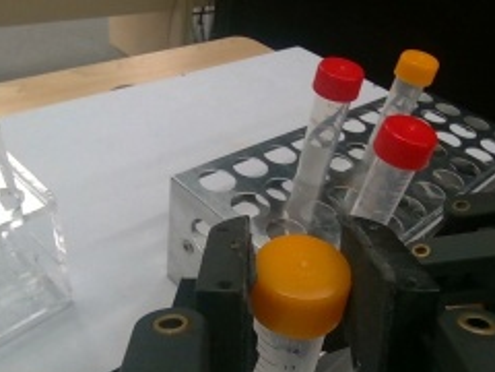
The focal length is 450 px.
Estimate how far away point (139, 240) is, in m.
0.291
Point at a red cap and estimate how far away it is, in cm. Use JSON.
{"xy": [339, 77], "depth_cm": 19.1}
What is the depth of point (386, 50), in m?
1.086
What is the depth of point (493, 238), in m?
0.125
